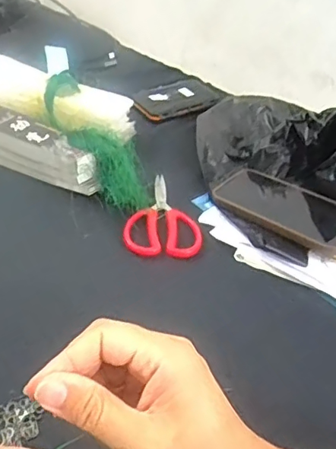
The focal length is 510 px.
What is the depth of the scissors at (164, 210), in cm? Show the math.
Edges: (157, 174), (157, 255)
Physical span across the view ≈ 9.3 cm
Span in the image = 255 - 174 = 81 px
Depth = focal length · physical span / span in the image = 510 · 9.3 / 81 = 58.6 cm
